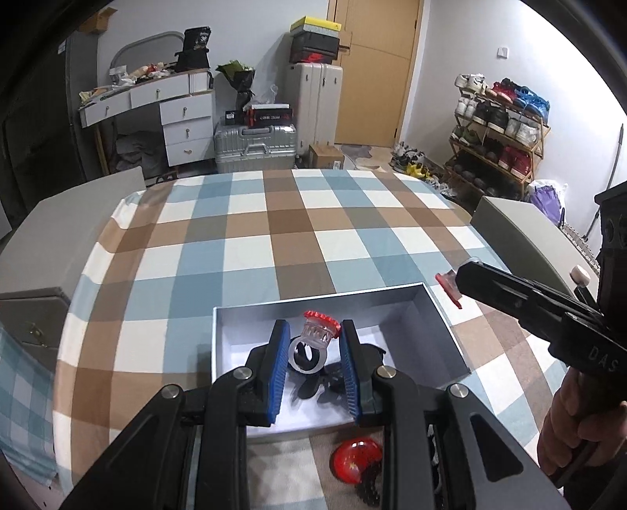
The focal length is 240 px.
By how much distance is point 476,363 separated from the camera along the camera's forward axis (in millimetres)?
214

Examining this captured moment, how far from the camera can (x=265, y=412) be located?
6.5cm

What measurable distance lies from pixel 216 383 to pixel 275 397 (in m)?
0.02

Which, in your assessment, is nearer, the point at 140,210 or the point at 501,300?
the point at 501,300

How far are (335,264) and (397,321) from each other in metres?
0.11

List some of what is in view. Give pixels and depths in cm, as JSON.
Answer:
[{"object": "checked cloth", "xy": [274, 235], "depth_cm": 33.4}, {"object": "open grey box", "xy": [439, 314], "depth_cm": 18.3}]

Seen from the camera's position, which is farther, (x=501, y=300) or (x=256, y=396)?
(x=501, y=300)

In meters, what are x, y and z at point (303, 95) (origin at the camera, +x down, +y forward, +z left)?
(-1.073, 1.229, 0.064)

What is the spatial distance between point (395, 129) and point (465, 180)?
1142mm

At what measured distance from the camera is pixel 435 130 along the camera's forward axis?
172.1 centimetres

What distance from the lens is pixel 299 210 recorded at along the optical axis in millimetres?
387

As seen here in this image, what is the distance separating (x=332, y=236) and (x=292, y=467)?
0.29m

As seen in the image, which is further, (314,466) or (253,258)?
(253,258)

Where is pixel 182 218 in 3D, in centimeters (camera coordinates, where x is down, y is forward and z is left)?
(-8.2, 34.9, 21.6)

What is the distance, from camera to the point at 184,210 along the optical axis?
36.7 cm

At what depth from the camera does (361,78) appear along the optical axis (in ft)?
5.31

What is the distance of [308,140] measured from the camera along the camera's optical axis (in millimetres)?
1468

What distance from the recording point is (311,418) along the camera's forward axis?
0.565 ft
